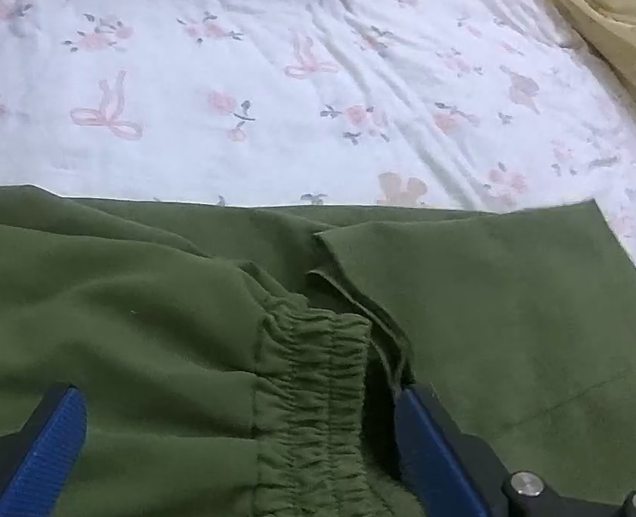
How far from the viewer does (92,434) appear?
15.3 centimetres

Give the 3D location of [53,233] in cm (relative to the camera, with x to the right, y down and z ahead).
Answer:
(-12.6, -1.3, 19.6)

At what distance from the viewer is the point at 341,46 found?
38.1cm

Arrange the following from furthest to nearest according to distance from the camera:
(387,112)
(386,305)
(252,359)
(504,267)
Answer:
(387,112)
(504,267)
(386,305)
(252,359)

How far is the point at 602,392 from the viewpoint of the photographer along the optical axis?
261 mm

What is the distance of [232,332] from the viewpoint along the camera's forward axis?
0.184 meters

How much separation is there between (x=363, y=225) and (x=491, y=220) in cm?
11.0

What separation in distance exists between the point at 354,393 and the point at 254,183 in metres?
0.156

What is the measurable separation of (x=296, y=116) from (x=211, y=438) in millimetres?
238

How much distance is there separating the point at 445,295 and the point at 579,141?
0.321 m

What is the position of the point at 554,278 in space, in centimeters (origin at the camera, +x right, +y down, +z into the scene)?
(17.0, 1.3, 30.0)

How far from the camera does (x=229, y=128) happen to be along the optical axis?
30.2 centimetres

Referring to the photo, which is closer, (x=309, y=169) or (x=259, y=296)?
(x=259, y=296)

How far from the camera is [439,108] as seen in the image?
1.253 feet

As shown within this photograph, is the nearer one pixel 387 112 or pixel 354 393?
pixel 354 393

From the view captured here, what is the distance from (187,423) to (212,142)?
188 millimetres

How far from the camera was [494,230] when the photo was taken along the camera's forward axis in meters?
0.303

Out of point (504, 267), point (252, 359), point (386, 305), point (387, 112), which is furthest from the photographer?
point (387, 112)

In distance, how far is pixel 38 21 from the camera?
11.18 inches

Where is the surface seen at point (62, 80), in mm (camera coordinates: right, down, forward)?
(-173, -127, 270)

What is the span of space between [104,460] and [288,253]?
140 mm

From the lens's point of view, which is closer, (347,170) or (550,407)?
(550,407)

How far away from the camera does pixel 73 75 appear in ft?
0.903
